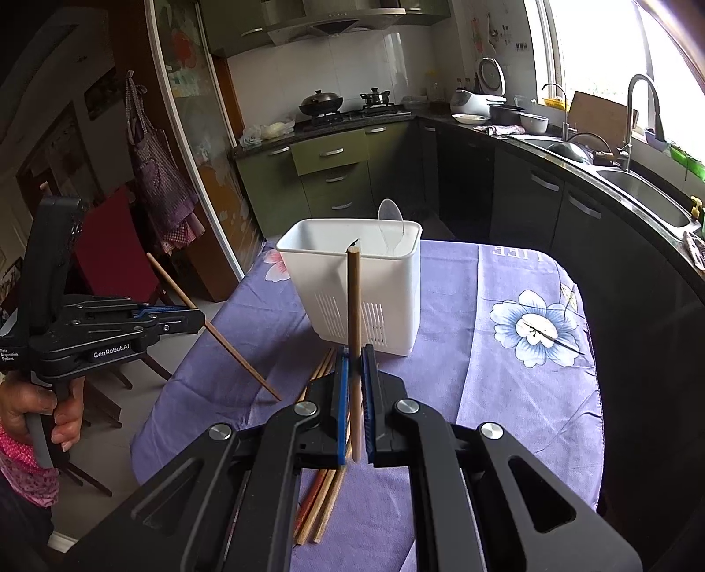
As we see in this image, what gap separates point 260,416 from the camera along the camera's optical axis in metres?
0.299

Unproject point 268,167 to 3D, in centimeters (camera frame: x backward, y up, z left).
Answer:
(-164.1, 82.8, 55.3)

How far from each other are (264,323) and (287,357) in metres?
0.089

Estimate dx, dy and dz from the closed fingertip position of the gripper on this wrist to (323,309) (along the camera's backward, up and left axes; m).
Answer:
(-0.191, 0.014, 0.033)

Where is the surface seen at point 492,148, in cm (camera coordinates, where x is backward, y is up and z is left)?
(-88.6, 57.8, -58.1)

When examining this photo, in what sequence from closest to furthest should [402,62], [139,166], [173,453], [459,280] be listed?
[173,453] → [459,280] → [139,166] → [402,62]

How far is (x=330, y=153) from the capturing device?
1534mm

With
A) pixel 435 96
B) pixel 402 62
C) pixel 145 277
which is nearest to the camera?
pixel 145 277

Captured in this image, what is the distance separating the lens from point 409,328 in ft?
0.960

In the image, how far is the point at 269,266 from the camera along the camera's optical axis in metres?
0.547

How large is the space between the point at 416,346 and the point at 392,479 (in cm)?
17.1

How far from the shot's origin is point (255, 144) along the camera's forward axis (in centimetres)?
161.8

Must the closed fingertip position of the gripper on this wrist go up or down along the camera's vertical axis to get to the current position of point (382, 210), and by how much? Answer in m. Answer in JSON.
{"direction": "up", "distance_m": 0.115}

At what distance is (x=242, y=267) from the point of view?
1548 mm

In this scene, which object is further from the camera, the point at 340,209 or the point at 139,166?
the point at 340,209

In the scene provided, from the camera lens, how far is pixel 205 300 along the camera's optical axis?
1.718 metres

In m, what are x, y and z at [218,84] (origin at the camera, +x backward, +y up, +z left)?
(-1.355, 1.485, 0.944)

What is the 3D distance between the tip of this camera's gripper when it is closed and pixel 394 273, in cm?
12.5

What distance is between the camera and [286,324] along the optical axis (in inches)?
16.20

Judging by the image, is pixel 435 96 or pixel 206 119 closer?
pixel 206 119

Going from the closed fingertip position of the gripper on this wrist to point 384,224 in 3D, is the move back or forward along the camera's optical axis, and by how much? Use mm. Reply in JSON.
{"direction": "forward", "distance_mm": 143}

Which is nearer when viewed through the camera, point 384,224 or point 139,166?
point 384,224

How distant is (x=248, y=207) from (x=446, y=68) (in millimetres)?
1954

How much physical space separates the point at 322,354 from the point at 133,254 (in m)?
1.252

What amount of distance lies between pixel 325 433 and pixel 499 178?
1174mm

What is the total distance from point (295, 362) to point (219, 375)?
0.125m

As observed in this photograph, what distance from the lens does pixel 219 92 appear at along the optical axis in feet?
4.493
